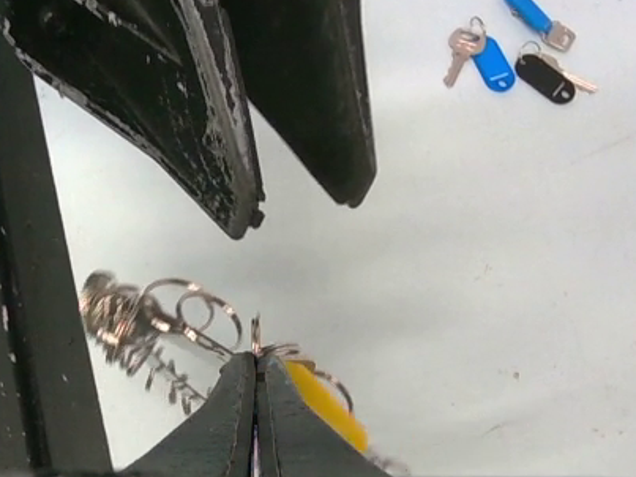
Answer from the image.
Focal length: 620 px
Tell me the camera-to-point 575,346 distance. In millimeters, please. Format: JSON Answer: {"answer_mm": 399}
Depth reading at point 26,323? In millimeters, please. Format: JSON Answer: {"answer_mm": 348}
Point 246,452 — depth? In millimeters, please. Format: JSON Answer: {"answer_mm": 86}
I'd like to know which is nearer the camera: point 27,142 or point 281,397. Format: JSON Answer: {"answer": "point 281,397"}
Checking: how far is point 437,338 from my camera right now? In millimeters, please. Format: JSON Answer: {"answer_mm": 385}
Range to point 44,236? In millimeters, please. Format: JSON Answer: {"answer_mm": 371}
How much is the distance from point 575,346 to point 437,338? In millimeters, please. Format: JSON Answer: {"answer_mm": 89}
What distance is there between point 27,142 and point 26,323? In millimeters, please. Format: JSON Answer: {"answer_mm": 122}
